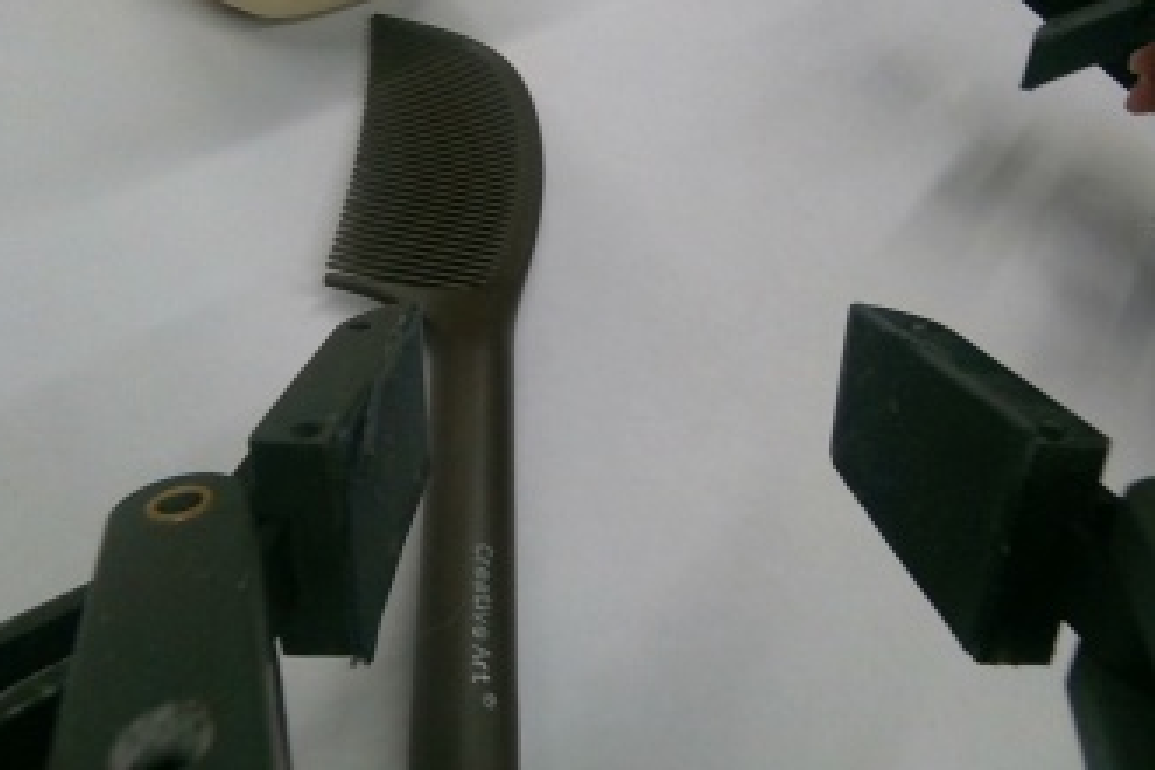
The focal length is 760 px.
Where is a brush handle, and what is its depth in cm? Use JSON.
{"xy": [467, 705], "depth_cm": 13.4}
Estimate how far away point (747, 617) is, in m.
0.181
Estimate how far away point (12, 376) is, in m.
0.145
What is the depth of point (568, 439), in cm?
18.6
